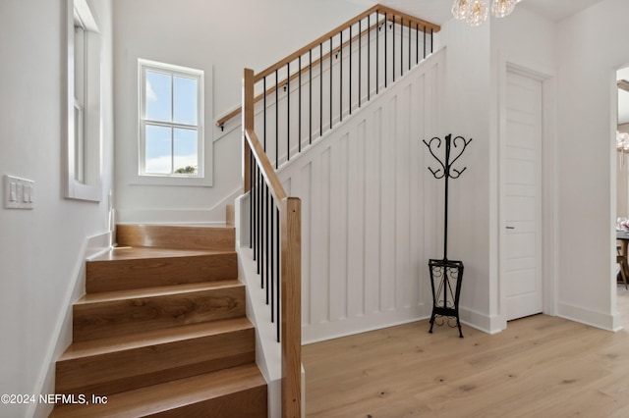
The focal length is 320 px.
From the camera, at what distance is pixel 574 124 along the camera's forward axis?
3.31 m

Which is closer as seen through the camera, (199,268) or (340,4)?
(199,268)

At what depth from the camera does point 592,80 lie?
317cm

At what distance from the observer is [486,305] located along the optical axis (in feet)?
9.86

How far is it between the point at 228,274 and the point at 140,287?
22.7 inches

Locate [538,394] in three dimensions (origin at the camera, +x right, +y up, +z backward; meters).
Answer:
(1.37, -1.14, -1.99)

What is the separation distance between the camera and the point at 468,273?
320 centimetres

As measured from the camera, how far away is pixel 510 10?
2.09m

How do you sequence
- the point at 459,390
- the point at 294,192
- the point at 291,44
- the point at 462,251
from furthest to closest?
the point at 291,44, the point at 462,251, the point at 294,192, the point at 459,390

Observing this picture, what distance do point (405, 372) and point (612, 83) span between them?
128 inches

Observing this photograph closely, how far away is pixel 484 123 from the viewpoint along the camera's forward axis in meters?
3.04

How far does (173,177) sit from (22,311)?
2275 mm

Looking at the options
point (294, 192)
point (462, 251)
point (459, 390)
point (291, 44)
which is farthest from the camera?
point (291, 44)

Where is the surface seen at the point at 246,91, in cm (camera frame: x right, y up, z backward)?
(-54, 93, -257)

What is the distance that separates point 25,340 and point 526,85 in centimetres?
440

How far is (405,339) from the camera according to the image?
2.82 m

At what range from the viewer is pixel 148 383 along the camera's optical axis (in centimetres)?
171

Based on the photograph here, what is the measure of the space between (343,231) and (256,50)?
7.74ft

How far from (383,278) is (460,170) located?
135cm

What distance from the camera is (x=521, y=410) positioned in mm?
1829

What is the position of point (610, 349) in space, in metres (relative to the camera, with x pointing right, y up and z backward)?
(2.39, -1.14, -2.61)

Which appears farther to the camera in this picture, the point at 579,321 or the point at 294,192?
the point at 579,321

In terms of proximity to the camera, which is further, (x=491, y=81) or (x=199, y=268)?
(x=491, y=81)
